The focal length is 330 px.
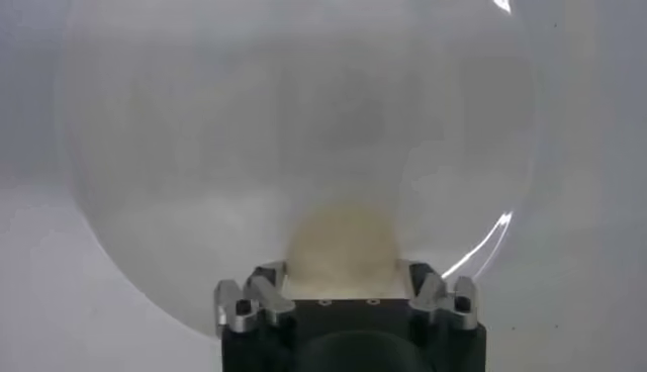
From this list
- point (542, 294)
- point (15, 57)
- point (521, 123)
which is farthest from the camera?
point (542, 294)

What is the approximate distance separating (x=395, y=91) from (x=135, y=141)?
180 millimetres

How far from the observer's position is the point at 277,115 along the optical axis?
22.9cm

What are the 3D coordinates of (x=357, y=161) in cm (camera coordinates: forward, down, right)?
(24.0, -2.2, 2.3)

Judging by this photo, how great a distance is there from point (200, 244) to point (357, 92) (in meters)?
0.152

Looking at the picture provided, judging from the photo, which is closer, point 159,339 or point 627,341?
point 159,339

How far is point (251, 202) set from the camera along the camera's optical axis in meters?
0.232

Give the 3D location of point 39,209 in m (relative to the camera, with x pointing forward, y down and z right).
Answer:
(0.213, 0.011, -0.185)

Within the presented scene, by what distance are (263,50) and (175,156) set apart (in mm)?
92

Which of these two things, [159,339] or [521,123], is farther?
[521,123]

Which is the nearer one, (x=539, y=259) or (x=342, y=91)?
(x=342, y=91)

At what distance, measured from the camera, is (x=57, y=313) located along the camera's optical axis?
8.64 inches

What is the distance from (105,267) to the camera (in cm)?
22.2

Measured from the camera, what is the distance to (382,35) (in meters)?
0.234

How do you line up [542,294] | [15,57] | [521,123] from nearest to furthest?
[15,57] → [521,123] → [542,294]

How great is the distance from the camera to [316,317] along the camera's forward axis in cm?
15.0

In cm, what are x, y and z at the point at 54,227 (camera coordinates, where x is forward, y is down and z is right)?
(21.5, 2.3, -17.8)

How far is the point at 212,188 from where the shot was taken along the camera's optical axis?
22.7 centimetres

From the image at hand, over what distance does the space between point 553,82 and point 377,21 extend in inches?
5.96

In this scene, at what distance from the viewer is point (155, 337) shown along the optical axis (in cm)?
23.0

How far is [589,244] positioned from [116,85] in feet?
1.251

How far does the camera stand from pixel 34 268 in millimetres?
215
